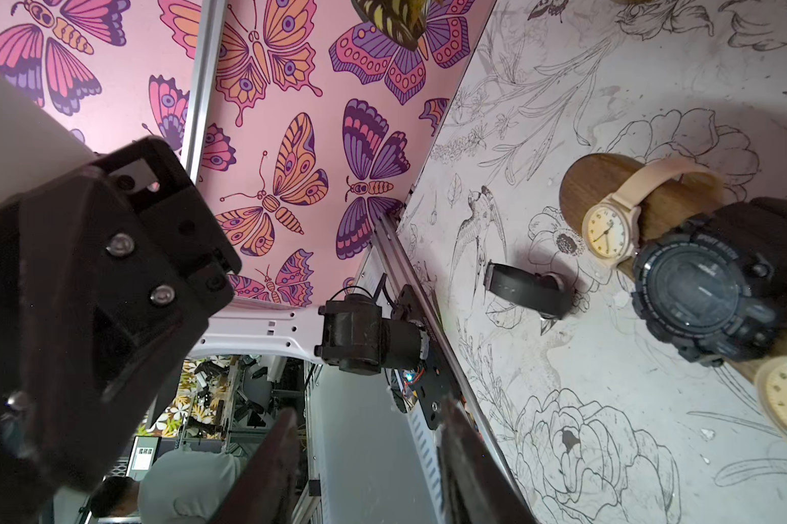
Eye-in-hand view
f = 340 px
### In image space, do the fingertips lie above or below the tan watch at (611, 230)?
below

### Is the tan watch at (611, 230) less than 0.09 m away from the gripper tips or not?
no

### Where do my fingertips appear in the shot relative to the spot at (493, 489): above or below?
above

